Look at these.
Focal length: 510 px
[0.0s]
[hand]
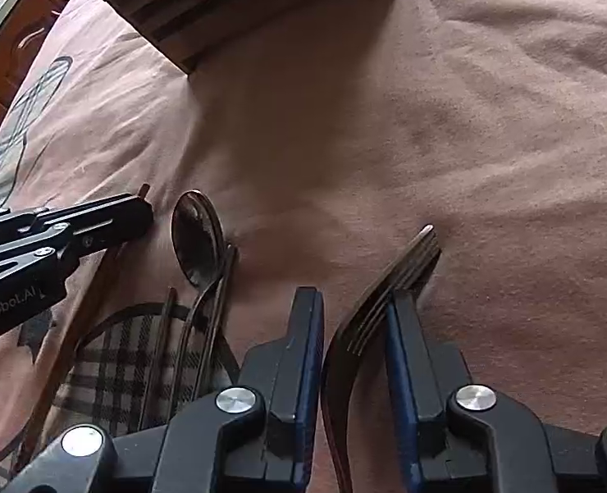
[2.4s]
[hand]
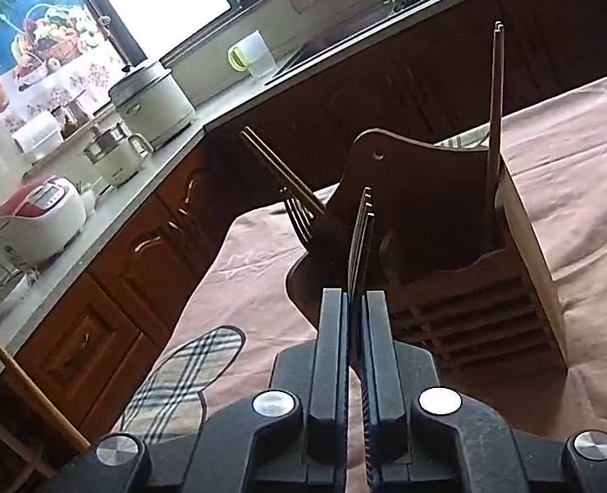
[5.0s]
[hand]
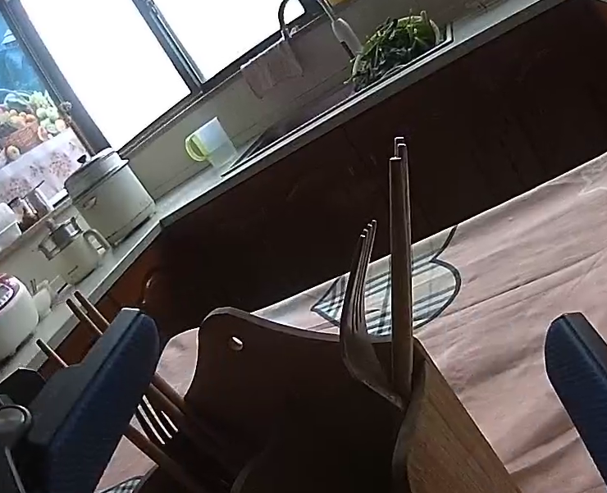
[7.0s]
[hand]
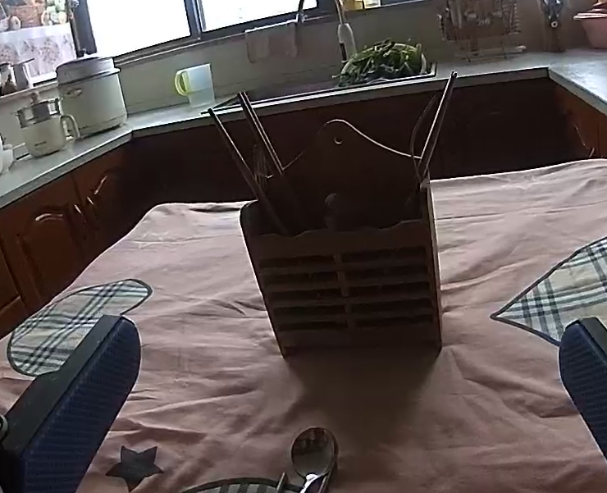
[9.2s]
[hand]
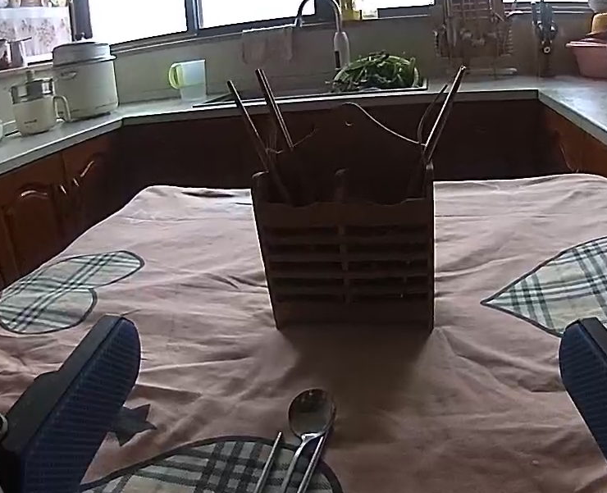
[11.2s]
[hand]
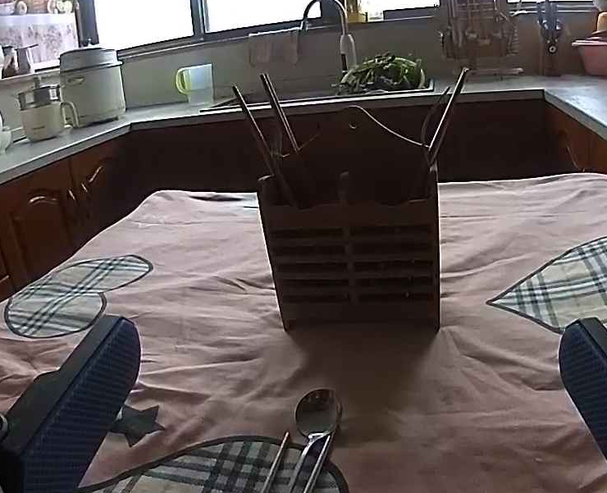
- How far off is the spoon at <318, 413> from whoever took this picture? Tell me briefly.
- Roughly 33.1 centimetres.
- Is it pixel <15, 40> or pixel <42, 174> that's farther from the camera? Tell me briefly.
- Farther: pixel <15, 40>
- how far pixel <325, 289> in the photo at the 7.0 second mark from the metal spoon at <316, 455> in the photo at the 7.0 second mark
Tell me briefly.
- Around 14.5 centimetres, point to point.
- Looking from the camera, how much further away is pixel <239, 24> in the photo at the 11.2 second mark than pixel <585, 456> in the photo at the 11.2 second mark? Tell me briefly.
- 202.5 centimetres behind.
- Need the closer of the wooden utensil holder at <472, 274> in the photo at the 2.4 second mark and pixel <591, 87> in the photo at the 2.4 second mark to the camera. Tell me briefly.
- Should be the wooden utensil holder at <472, 274> in the photo at the 2.4 second mark.
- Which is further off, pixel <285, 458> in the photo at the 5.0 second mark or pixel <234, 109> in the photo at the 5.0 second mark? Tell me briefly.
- Pixel <234, 109> in the photo at the 5.0 second mark is farther.
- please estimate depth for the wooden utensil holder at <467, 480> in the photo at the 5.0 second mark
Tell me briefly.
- It's roughly 18.2 centimetres from the lens.
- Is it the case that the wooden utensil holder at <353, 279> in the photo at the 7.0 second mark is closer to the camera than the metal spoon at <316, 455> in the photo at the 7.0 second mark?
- No.
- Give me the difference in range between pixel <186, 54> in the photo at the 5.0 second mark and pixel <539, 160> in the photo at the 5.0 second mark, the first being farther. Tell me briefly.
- 91.6 centimetres.
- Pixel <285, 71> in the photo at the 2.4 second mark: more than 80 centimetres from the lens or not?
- Yes.
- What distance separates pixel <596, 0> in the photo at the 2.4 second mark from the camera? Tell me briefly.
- Roughly 106.1 centimetres.
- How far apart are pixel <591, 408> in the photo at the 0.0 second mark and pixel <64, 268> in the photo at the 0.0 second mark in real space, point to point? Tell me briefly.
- Somewhere around 17.8 centimetres.
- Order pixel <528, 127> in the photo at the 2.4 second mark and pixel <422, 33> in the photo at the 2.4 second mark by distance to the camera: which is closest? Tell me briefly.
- Pixel <528, 127> in the photo at the 2.4 second mark, it seems.
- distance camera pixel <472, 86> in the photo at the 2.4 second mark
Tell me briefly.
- Looks like 135.5 centimetres.
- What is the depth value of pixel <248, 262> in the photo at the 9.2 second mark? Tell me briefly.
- 58.8 centimetres or so.
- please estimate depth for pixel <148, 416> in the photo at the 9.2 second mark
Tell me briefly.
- I'd say 35.0 centimetres.
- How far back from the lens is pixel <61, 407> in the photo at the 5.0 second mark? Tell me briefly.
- It's 8.3 centimetres away.
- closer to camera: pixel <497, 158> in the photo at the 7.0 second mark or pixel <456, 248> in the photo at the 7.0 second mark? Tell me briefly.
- It's pixel <456, 248> in the photo at the 7.0 second mark.
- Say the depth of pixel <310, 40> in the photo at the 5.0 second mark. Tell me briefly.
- Approximately 173.8 centimetres.
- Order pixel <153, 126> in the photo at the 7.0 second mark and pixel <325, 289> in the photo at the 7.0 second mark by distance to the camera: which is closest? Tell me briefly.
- Pixel <325, 289> in the photo at the 7.0 second mark is nearer.
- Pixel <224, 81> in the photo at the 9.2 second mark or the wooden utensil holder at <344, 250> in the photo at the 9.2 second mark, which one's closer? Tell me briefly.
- Looks like the wooden utensil holder at <344, 250> in the photo at the 9.2 second mark.
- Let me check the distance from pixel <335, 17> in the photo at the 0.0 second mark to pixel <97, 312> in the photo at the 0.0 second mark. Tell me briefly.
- Estimated: 17.7 centimetres.
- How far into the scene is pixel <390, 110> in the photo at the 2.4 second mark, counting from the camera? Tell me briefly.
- It's roughly 148.8 centimetres from the lens.
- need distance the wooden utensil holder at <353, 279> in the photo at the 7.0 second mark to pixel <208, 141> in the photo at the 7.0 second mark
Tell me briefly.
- Roughly 138.8 centimetres in a straight line.
